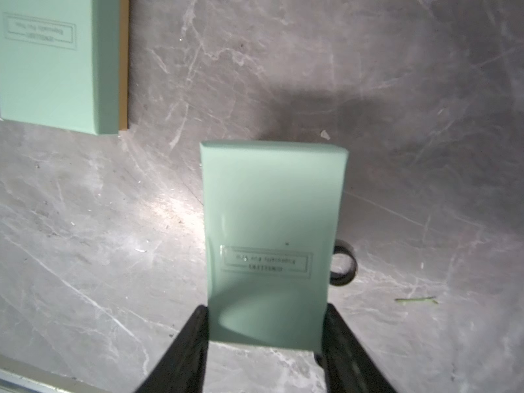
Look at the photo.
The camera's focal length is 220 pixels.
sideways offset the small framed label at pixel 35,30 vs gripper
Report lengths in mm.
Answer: left by 101
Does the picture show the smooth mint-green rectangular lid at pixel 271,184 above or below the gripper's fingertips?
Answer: Above
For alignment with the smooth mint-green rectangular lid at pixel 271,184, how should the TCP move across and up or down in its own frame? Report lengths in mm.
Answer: right by 4, up by 56
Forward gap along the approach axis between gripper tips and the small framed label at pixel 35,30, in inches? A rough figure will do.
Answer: 2
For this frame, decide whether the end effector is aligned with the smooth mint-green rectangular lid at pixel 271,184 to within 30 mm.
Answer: No
